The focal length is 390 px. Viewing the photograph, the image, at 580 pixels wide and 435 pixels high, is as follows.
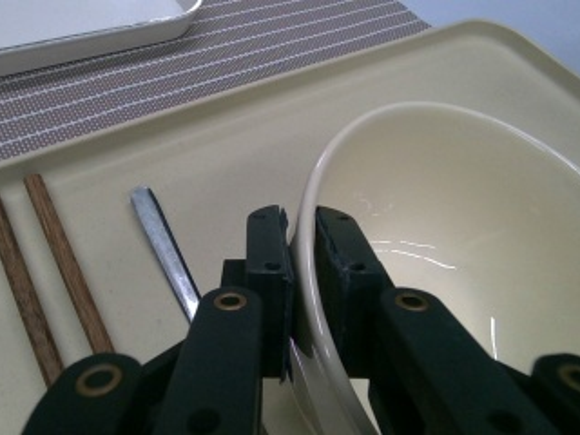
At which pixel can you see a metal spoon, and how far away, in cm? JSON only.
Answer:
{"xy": [165, 249], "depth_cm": 15.2}

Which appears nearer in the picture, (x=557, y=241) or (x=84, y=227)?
(x=557, y=241)

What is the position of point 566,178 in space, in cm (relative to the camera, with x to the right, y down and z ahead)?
(7.7, -1.1, 11.6)

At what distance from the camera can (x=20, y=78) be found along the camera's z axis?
0.601 ft

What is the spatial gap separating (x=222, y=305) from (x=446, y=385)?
37 millimetres

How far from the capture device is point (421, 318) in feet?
0.219

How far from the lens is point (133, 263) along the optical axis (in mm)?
148

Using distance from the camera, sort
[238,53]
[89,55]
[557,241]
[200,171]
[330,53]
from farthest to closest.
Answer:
[330,53] > [238,53] > [89,55] > [200,171] > [557,241]

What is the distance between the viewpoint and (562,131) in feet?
0.858

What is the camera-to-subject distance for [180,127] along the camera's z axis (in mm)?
183

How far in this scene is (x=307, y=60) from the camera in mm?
243

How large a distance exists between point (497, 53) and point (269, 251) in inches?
11.53

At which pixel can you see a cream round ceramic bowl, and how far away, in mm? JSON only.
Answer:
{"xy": [472, 236], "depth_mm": 146}

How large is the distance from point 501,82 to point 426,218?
0.185m

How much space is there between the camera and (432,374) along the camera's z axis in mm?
55

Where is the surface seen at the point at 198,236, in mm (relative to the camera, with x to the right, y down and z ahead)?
(-38, 8, 160)

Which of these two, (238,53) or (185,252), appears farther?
(238,53)

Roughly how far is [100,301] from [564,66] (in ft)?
1.057

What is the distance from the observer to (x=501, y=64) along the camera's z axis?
0.290 meters
